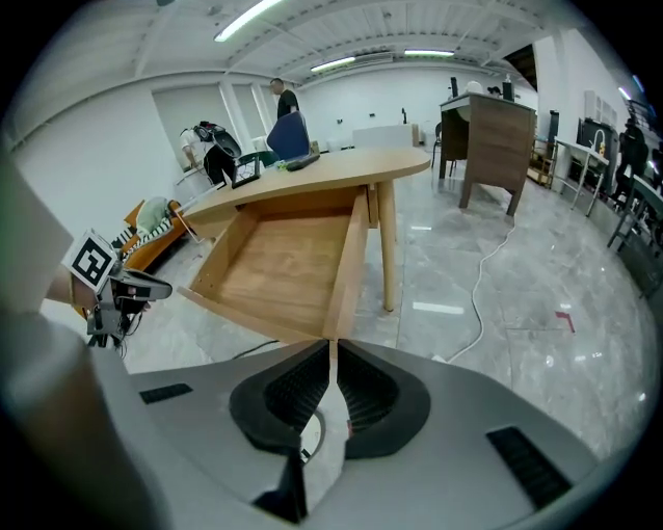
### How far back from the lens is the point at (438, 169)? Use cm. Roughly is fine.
160 centimeters

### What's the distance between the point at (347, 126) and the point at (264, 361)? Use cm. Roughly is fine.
600 centimeters

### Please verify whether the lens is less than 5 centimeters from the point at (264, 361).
no

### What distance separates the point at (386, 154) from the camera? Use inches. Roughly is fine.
14 inches

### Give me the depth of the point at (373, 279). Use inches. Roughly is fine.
25 inches

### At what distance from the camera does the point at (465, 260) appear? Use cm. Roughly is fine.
59 centimeters

